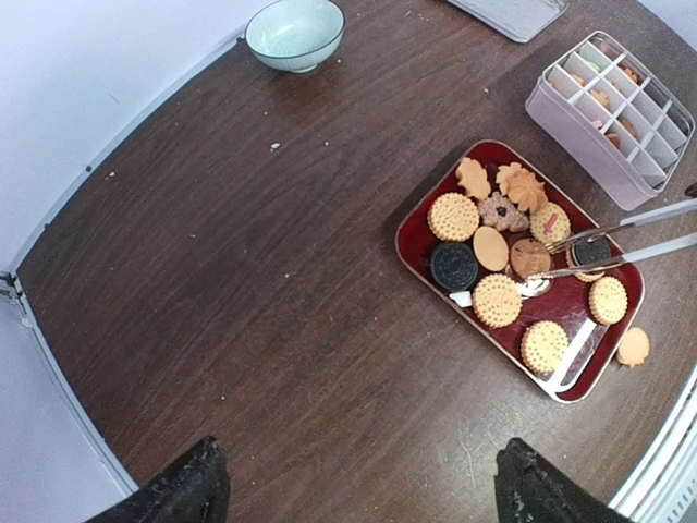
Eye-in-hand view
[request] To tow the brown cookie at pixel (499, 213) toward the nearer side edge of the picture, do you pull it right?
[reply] yes
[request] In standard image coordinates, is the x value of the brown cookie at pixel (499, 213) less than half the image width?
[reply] no
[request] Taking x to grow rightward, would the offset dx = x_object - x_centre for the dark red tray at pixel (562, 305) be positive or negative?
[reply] positive
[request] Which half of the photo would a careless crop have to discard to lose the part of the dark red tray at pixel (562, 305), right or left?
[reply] right
